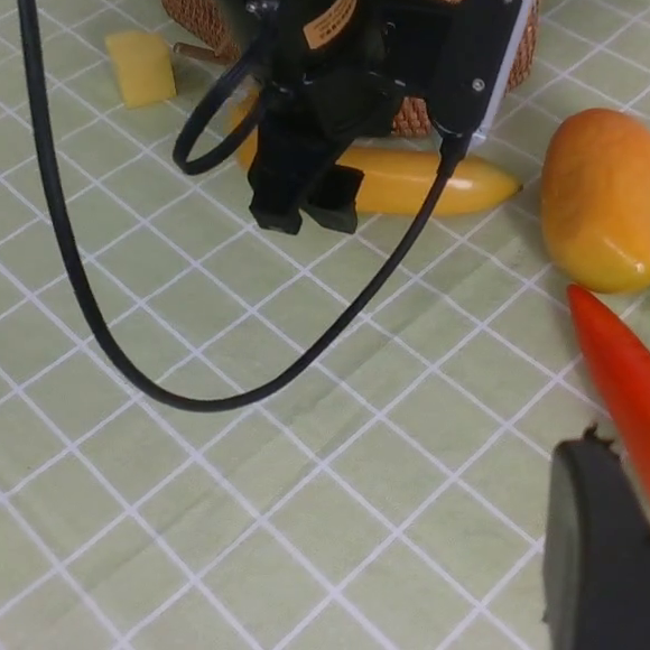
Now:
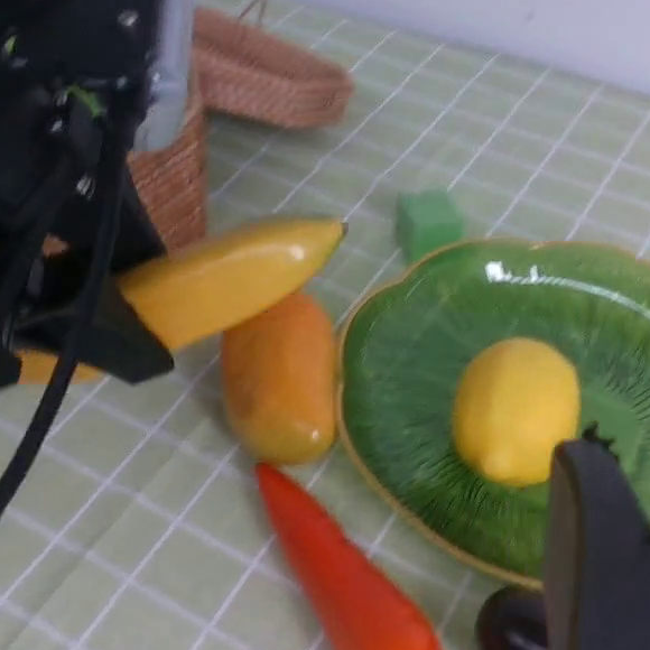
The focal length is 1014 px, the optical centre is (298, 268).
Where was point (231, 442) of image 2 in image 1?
[543, 262]
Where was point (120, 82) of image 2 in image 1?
moved
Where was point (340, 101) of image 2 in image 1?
out of view
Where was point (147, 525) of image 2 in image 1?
[453, 323]
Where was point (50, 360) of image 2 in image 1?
moved
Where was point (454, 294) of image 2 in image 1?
out of view
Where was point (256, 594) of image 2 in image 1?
[557, 406]
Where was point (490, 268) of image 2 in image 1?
out of view
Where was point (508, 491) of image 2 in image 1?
out of view
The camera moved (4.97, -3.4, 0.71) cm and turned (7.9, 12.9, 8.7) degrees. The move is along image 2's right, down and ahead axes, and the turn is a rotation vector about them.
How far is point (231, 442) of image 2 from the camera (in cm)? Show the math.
Match in image 1: (543, 262)
Lens distortion: small
Without the rotation = (543, 262) rotated by (-7.9, -12.9, -8.7) degrees = (318, 382)
Disparity in x = 318 - 231 = 87 px
Pixels from centre = 318 - 298 = 20 px
Depth = (focal length × move right - pixels from centre × move ahead) / disparity = (1014 × 4.97 - 20 × 0.71) / 87 = (5039.58 - 14.2) / 87 = 5025.38 / 87 = 57.8 cm
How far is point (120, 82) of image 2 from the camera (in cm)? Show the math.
Match in image 1: it moved, so can't triangulate
Estimated depth ≈ 31.0 cm
